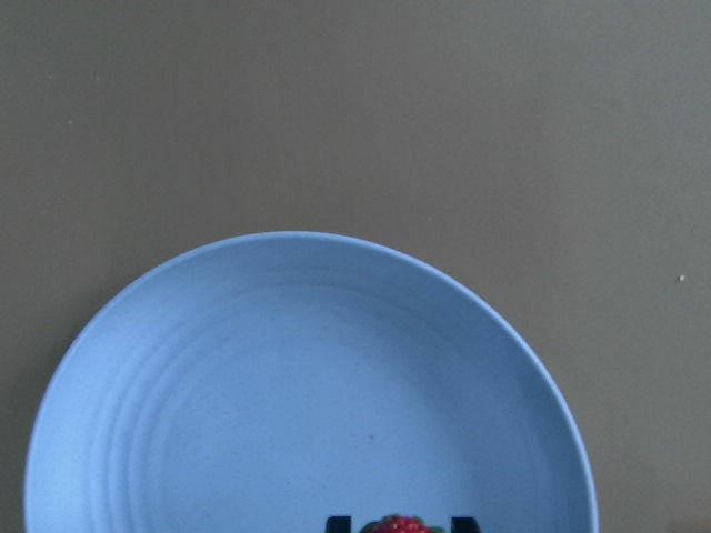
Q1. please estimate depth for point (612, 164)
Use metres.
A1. 0.213 m

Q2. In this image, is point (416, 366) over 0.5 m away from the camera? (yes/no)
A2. No

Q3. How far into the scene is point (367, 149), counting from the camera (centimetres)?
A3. 22.4 cm

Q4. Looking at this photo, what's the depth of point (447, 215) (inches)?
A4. 8.7 in

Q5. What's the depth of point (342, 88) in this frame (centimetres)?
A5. 22.5 cm

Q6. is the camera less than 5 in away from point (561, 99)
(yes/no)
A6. No

